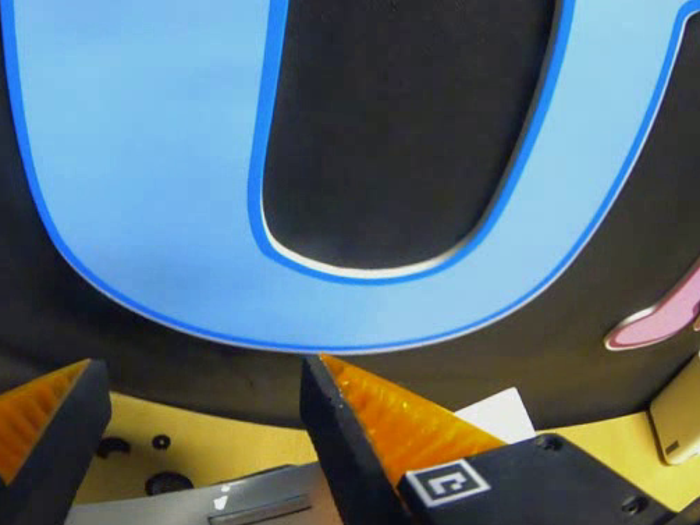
Tell me how far into the scene the surface at x=444, y=316 sits, measured from the camera.
About 0.268 m.
How far back from the lens is the surface at x=518, y=277?
About 0.257 m.
Can you tell how far the surface at x=535, y=71 is from the camera?
About 0.169 m.
How much extra distance from the camera does the surface at x=498, y=295 have compared with the surface at x=123, y=112?
About 0.101 m.
Tell me how far into the scene the surface at x=465, y=262 sits, measured from the camera.
About 0.240 m.
